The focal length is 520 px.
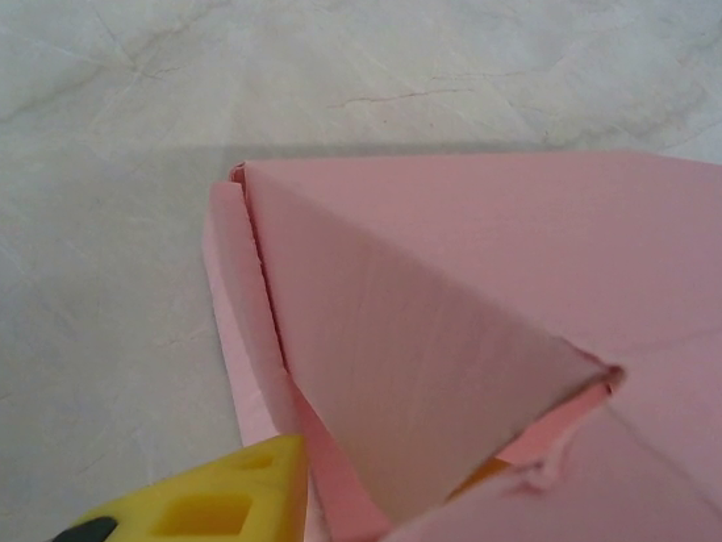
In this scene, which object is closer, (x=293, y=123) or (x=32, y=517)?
(x=32, y=517)

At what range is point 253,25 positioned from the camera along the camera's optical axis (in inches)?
7.48

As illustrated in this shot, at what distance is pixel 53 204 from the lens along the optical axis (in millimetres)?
139

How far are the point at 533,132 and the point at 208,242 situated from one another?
158 mm

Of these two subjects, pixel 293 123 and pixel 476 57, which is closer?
pixel 293 123

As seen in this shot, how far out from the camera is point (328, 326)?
0.098m

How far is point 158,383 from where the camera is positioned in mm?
135

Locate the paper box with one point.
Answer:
[462, 280]

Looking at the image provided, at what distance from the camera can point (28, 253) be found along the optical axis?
0.436 feet

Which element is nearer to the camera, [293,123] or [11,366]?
[11,366]

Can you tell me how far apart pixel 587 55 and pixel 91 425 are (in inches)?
11.11

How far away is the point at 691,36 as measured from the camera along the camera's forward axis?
1.087 ft

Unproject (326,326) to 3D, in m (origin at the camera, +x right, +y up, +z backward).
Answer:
(-0.007, -0.011, -0.098)

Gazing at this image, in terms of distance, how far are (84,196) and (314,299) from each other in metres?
0.086

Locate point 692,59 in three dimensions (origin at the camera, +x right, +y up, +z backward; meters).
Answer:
(0.204, 0.130, -0.320)

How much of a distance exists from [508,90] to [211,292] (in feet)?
0.549

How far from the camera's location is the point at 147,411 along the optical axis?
0.431 feet

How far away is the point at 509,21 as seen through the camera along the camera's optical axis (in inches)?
10.10
